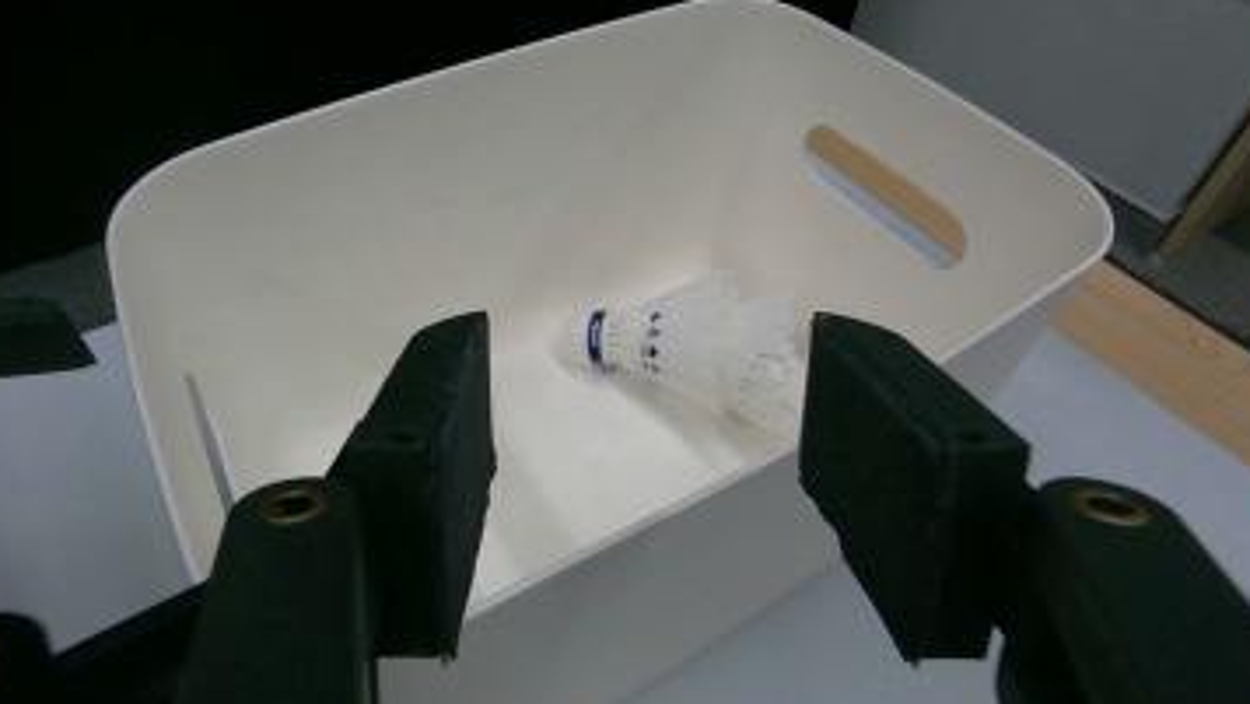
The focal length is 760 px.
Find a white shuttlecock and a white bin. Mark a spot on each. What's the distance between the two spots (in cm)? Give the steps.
White shuttlecock: at (705, 341), depth ≈ 32.8 cm
White bin: at (551, 176), depth ≈ 32.2 cm
Difference across the image ≈ 9.6 cm
Depth difference = 32.8 − 32.2 = 0.6 cm
Total distance = √(difference across the image² + depth difference²) = √(9.6² + 0.6²) = 9.6 cm
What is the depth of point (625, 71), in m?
0.305
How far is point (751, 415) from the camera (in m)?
0.324
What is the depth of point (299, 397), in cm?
31.0
